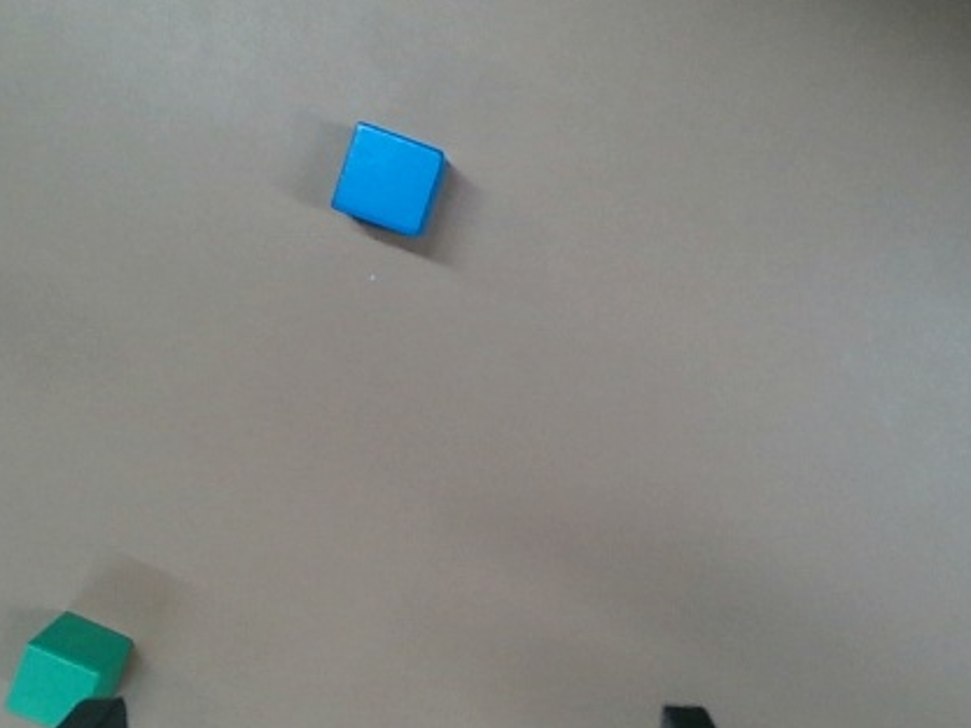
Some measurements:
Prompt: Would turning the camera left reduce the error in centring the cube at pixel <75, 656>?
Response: yes

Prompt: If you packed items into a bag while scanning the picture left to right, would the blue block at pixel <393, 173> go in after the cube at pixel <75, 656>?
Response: yes

